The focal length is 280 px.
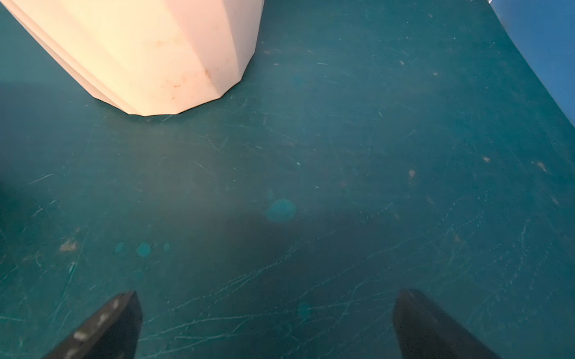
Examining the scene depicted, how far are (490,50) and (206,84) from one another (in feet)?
0.956

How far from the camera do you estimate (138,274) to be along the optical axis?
0.157 m

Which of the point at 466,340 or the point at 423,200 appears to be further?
the point at 423,200

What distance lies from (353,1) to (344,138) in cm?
19.1

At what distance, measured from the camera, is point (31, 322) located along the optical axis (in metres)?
0.139

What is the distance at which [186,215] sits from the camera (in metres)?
0.177

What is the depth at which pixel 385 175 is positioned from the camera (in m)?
0.211

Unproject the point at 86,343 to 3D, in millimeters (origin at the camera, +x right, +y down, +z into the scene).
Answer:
(-52, 39, 68)

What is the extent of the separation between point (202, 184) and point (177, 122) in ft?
0.188

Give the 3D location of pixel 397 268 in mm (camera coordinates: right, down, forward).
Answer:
(66, 50, 180)

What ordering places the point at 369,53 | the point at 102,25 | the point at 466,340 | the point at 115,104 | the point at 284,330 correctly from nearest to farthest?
the point at 466,340 < the point at 102,25 < the point at 284,330 < the point at 115,104 < the point at 369,53

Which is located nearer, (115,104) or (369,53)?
(115,104)

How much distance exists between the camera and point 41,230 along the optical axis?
159 mm

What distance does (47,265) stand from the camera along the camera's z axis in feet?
0.497

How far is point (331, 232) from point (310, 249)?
0.018 metres

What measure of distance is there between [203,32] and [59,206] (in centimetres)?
14.1

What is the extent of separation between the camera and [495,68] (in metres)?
0.283

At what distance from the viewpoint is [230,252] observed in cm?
17.1

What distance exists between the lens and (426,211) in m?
0.202

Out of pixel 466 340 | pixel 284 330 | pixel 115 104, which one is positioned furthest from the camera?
pixel 115 104

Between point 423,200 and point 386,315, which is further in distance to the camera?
point 423,200

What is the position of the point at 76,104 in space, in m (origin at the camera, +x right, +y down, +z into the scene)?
(-0.174, -0.058, 0.207)

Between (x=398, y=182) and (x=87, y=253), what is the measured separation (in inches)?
8.29
